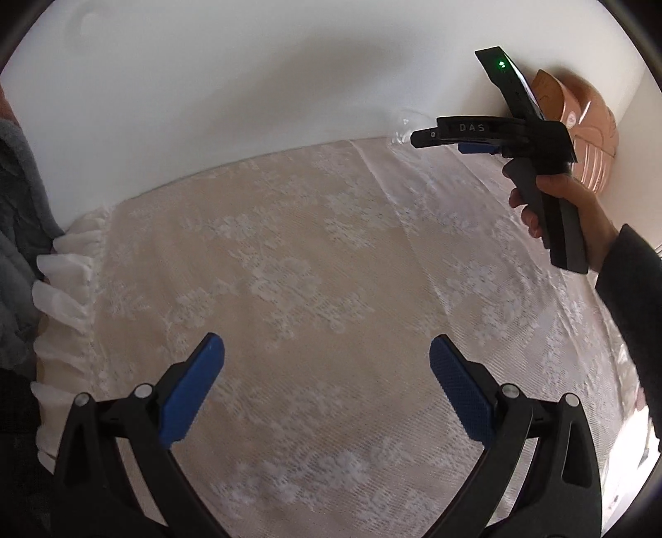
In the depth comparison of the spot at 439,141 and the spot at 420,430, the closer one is the spot at 420,430.
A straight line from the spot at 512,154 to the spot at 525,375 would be 19.6 centimeters long.
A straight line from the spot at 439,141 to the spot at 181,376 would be 25.6 centimeters long.
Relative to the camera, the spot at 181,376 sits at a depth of 7.5 centimeters.
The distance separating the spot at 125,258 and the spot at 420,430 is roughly 28.0 centimeters.
